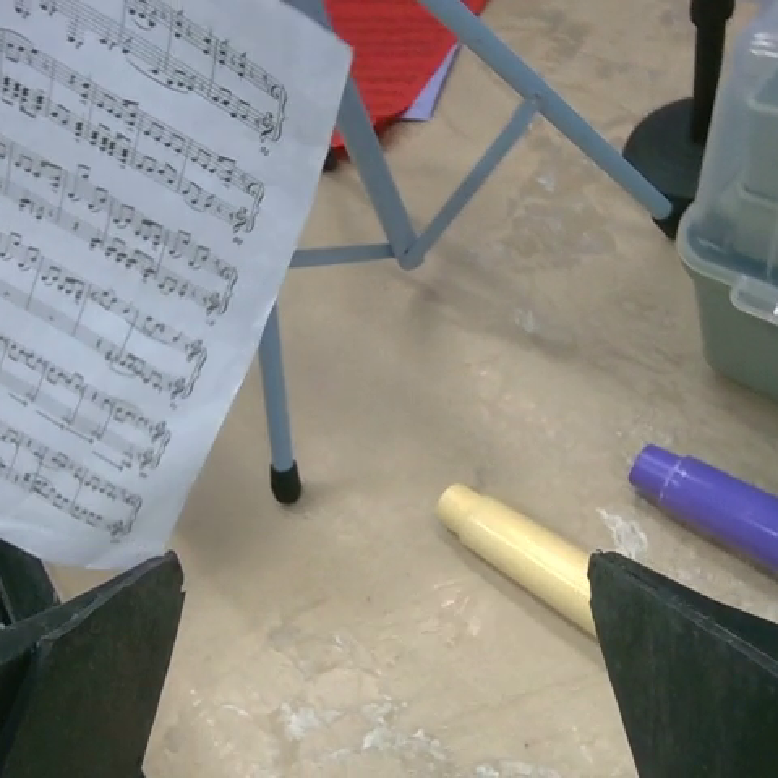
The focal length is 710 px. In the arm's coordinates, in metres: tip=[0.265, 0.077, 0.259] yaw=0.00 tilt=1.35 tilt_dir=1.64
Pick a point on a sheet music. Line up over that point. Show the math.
Sheet music: at (36, 307)
Going straight down, the gripper lands at: (537, 745)
Error right in the picture ≈ -0.176 m
Error up in the picture ≈ 0.159 m
Picture right, in the arm's axes = (cos(yaw), sin(yaw)) = (cos(0.00), sin(0.00)) = (1.000, 0.000)
Picture up, in the arm's axes = (-sin(yaw), cos(yaw)) = (0.000, 1.000)
Move = error right * picture right + error up * picture up = -0.176 * (1.000, 0.000) + 0.159 * (0.000, 1.000) = (-0.176, 0.159) m
Goal = tip + move = (0.265, 0.077) + (-0.176, 0.159) = (0.089, 0.236) m
Distance to move = sqrt((-0.176)^2 + 0.159^2) = 0.237 m
Lined up already (within 0.02 m)? 0.237 >= 0.02, so no
